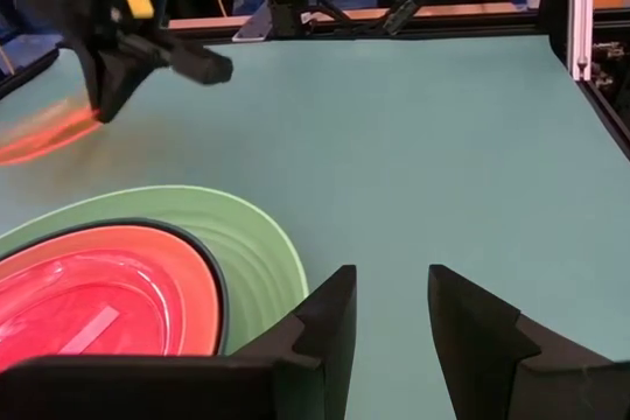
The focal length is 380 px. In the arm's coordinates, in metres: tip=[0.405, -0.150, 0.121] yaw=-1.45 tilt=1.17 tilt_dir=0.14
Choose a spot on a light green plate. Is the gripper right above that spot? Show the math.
Light green plate: pixel (253, 252)
Going straight down, the gripper lands: below the image
Error right in the image ≈ -0.085 m
Error up in the image ≈ 0.103 m
Image right, in the arm's axes = (cos(yaw), sin(yaw)) = (cos(-1.45), sin(-1.45)) = (0.121, -0.993)
Image up, in the arm's axes = (-sin(yaw), cos(yaw)) = (0.993, 0.121)
Move = error right * image right + error up * image up = -0.085 * (0.121, -0.993) + 0.103 * (0.993, 0.121) = (0.092, 0.097) m
Target = tip + move = (0.405, -0.150) + (0.092, 0.097) = (0.497, -0.053) m
Distance to move = sqrt(0.092^2 + 0.097^2) = 0.134 m
Lined up (within 0.02 m)? 0.134 >= 0.02, so no
